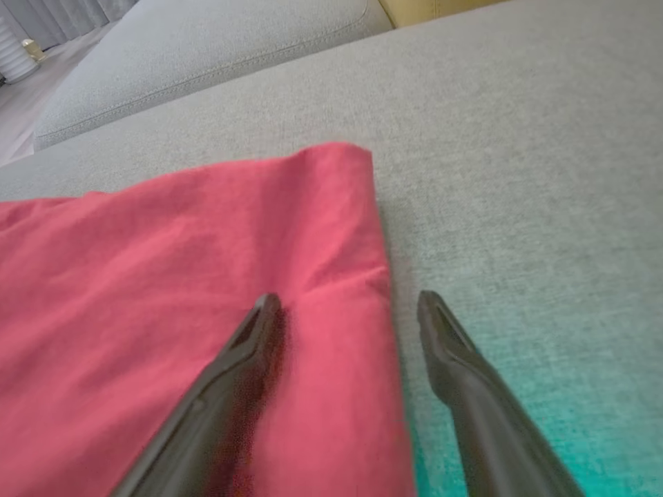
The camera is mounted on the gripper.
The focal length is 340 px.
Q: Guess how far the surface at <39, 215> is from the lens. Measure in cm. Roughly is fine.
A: Maybe 12 cm.
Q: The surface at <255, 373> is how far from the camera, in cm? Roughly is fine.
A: The camera is 8 cm from the surface at <255, 373>.
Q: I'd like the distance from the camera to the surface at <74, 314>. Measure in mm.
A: The depth is 96 mm.
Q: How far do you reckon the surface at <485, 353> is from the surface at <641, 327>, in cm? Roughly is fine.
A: About 4 cm.
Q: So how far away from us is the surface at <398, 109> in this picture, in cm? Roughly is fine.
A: About 18 cm.
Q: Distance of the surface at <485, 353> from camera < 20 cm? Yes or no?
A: Yes.
